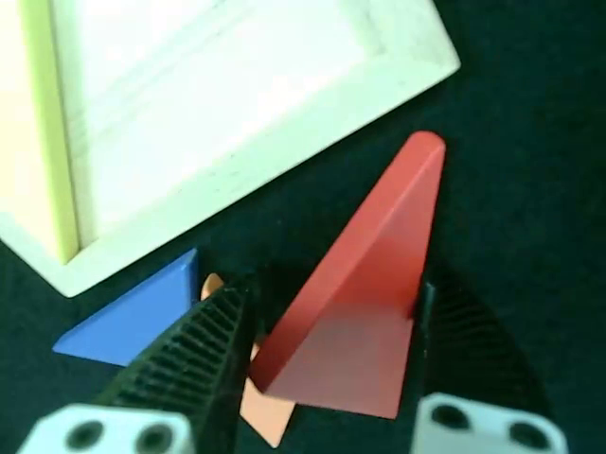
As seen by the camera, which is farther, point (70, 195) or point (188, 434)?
point (70, 195)

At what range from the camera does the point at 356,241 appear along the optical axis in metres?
0.10

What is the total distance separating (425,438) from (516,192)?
5.7 centimetres

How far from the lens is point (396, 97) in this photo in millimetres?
85

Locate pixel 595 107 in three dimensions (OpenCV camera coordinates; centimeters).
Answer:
(6.0, -2.3, 8.6)

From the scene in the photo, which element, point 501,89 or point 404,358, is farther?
point 404,358

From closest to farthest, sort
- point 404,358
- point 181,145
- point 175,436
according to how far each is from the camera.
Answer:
point 175,436 → point 181,145 → point 404,358

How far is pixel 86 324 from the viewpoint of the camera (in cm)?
13.5

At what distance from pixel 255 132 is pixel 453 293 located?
63 millimetres

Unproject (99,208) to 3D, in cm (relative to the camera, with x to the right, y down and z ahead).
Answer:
(-5.0, -0.3, 11.0)

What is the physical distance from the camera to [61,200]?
109 mm

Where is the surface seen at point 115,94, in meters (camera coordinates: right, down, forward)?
(-0.039, -0.027, 0.094)

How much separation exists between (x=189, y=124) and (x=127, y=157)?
0.061ft

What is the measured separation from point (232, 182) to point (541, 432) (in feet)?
0.25

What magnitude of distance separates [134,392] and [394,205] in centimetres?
6.6

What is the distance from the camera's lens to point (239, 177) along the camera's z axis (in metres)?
0.10

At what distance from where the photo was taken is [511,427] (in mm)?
75

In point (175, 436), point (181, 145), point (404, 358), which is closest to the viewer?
point (175, 436)

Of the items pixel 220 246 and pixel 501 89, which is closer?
pixel 501 89

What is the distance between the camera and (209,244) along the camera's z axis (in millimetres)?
117

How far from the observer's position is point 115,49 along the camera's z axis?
0.293 feet

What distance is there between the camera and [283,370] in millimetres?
108
